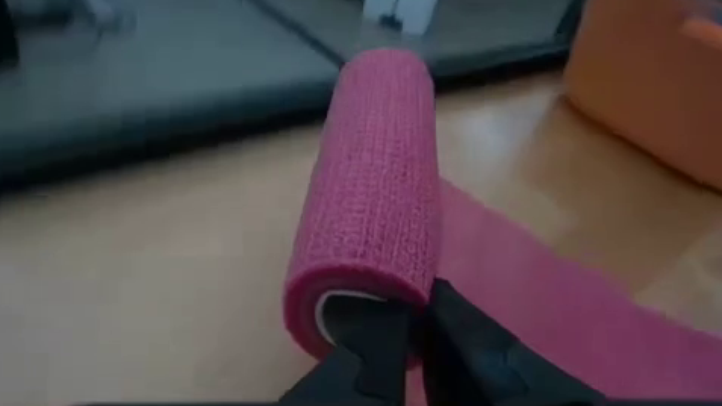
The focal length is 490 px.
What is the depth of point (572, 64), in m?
0.342
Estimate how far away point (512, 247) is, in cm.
22.7
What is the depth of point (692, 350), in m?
0.201
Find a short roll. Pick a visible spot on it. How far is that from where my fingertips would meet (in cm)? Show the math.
Where the fingertips would meet: pixel (411, 303), depth ≈ 11.0 cm
Short roll: pixel (371, 190), depth ≈ 10.7 cm
Ahead = object depth − fingertip depth = 10.7 − 11.0 = -0.3 cm
Right of the fingertips ≈ -0.9 cm
Down from the fingertips ≈ -2.5 cm
Distance = √(ahead² + right² + down²) = √((-0.3)² + (-0.9)² + (-2.5)²) = 2.7 cm
